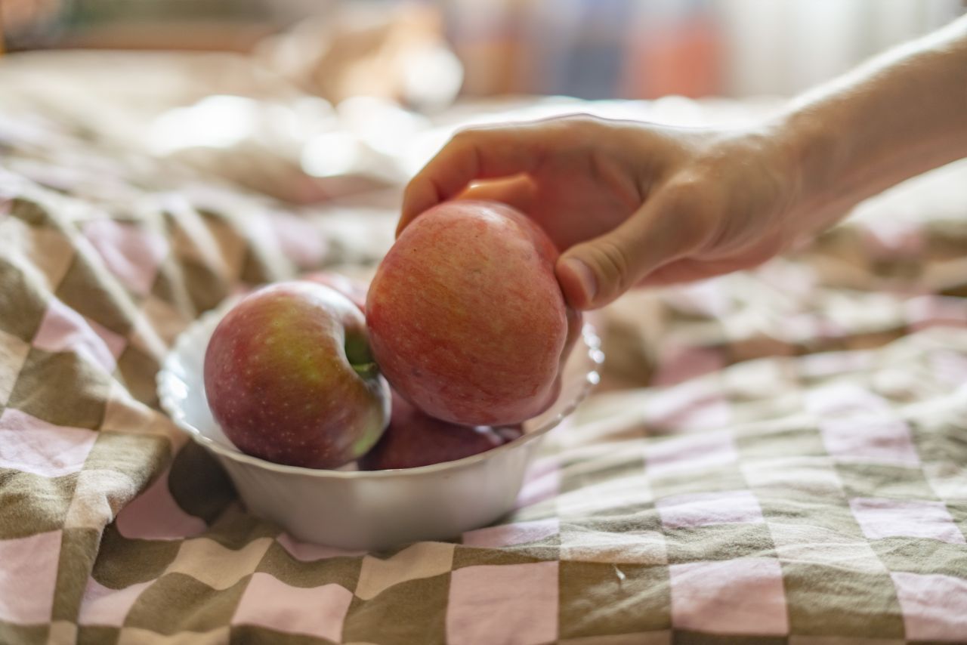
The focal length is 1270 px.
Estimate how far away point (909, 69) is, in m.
0.527
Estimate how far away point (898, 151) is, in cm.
53.8
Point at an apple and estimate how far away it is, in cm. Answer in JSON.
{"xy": [471, 314], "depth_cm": 43.9}
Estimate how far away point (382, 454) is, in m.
0.480
